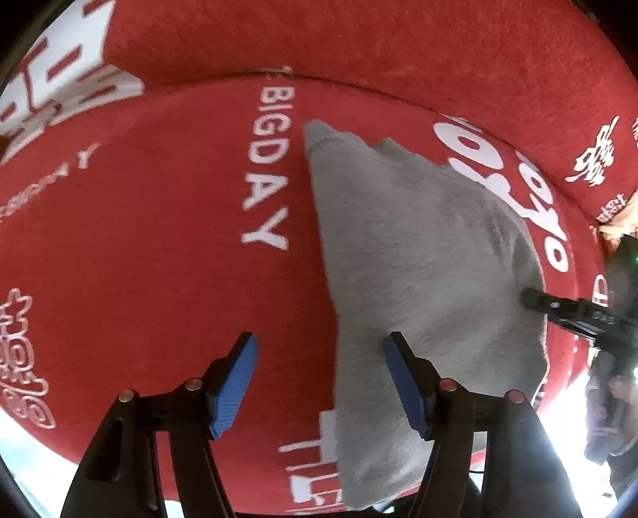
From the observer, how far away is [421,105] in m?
0.25

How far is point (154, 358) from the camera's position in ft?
0.50

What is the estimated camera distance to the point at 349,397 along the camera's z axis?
132 mm

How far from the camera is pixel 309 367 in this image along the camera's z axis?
170 millimetres

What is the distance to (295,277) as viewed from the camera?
178 mm

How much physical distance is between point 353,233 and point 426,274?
5.1cm

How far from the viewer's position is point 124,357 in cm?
14.7

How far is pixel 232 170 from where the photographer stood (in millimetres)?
187

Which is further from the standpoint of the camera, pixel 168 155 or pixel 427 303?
pixel 168 155

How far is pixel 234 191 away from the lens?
7.22 inches

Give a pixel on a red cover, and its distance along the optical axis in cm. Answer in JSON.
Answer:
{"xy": [160, 259], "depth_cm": 16.5}

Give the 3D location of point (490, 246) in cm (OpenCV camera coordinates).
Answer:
(14.1, -1.9, 16.8)

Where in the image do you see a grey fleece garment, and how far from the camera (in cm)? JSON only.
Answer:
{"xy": [423, 271], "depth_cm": 14.1}

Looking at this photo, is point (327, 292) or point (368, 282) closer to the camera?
point (368, 282)

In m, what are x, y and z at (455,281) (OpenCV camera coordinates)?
(0.091, 0.008, 0.148)

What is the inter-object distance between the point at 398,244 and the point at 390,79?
208mm

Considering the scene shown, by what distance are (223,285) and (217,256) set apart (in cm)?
2.3

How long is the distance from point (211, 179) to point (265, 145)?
0.184 ft
